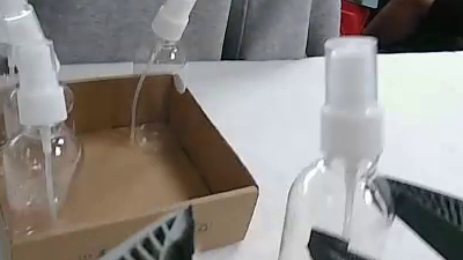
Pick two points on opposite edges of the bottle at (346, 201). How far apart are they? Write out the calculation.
Real span ~ 3.9 cm
Edge pixels: (290, 192), (393, 209)
Span in the image = sqrt((393 - 290)**2 + (209 - 192)**2) = 104 px
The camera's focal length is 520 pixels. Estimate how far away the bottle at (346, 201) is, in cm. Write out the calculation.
Depth = focal length * real span / span in the image = 520 * 3.9 / 104 = 19.5 cm
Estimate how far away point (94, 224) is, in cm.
29.7
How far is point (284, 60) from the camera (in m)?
0.630
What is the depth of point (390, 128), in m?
0.543
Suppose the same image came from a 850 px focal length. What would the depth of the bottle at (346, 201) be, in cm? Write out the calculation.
Depth = focal length * real span / span in the image = 850 * 3.9 / 104 = 31.9 cm
